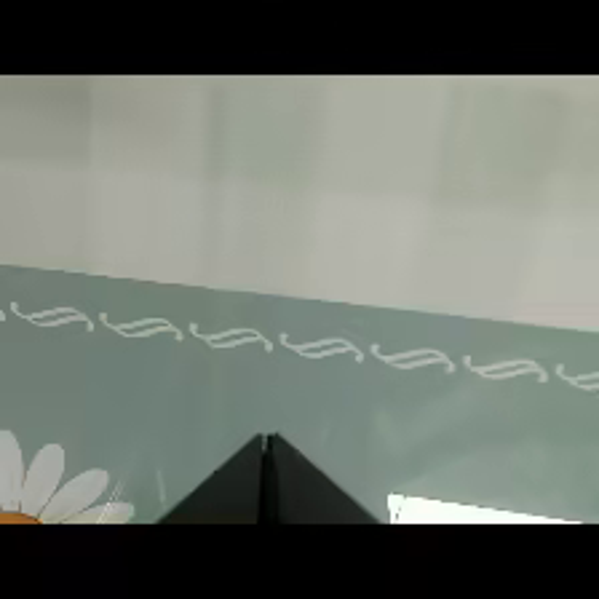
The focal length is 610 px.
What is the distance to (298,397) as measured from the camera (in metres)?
0.256

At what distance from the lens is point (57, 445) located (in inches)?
10.72

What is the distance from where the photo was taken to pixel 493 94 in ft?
0.691

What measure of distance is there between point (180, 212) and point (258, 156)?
36 mm

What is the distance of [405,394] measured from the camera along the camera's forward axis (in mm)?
253

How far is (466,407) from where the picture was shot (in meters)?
0.254

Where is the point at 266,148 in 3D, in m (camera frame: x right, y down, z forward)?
(0.002, -0.067, 0.221)

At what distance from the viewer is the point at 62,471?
277 millimetres

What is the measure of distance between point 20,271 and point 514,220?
19.1 cm

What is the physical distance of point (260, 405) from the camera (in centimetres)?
25.9

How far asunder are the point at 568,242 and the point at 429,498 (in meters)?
0.122

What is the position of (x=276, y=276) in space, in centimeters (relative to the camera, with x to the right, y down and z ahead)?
(0.6, -2.2, 23.8)

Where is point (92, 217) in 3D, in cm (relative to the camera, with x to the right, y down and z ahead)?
(-6.4, -4.4, 23.5)

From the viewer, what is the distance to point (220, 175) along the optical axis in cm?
22.5

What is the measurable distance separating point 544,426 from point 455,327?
5.9cm

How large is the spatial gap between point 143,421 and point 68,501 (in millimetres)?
57

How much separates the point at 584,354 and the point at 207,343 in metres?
0.149

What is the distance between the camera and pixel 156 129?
22.1 centimetres
